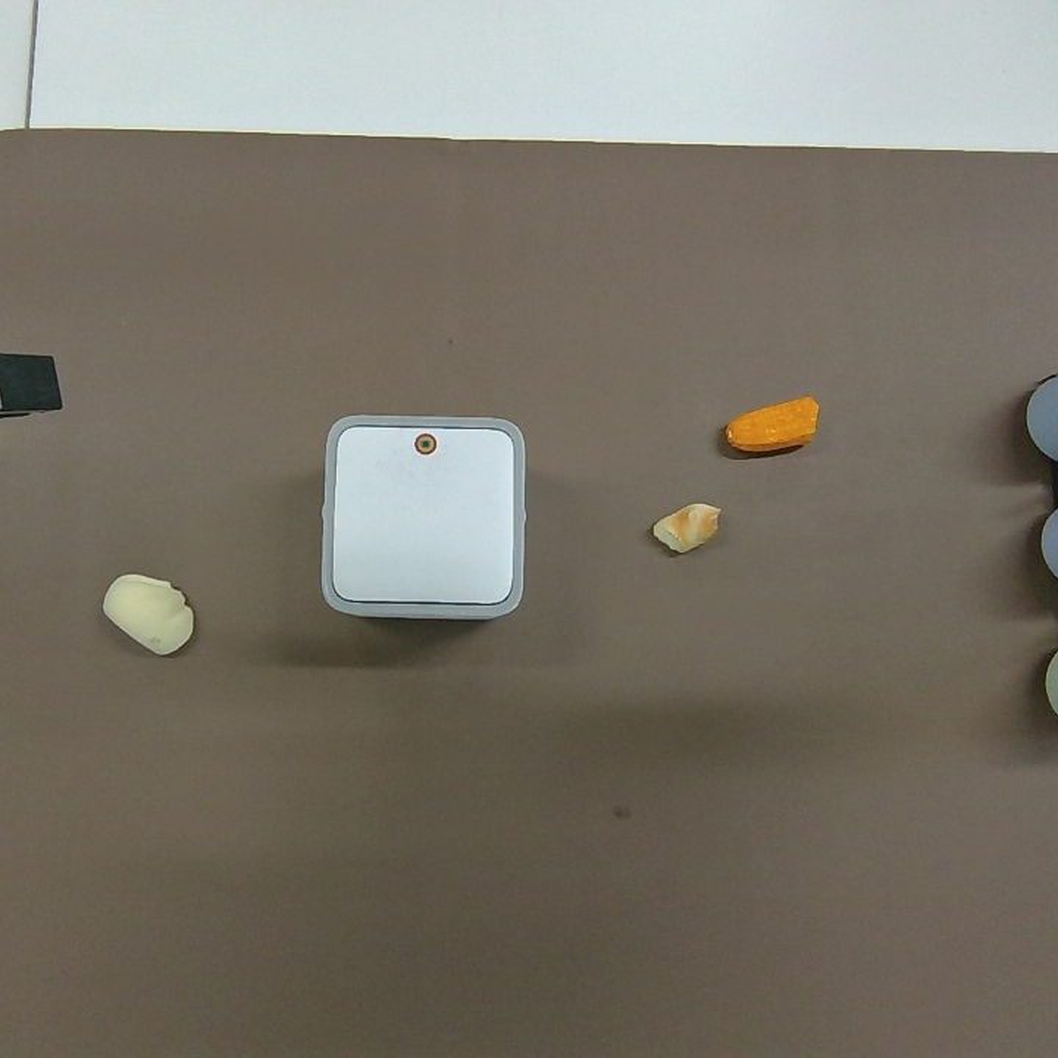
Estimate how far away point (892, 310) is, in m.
0.910
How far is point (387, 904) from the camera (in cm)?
84.0
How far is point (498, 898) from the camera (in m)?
0.842
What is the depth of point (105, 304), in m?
0.901
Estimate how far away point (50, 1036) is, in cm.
81.7
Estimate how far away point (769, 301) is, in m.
0.914
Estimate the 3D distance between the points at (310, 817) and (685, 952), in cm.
33.1
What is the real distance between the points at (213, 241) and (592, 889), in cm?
66.1
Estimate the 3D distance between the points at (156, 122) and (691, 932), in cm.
85.7
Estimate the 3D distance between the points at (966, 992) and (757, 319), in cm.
59.6
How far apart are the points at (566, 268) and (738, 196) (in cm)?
17.4
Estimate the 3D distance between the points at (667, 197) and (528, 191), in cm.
12.9
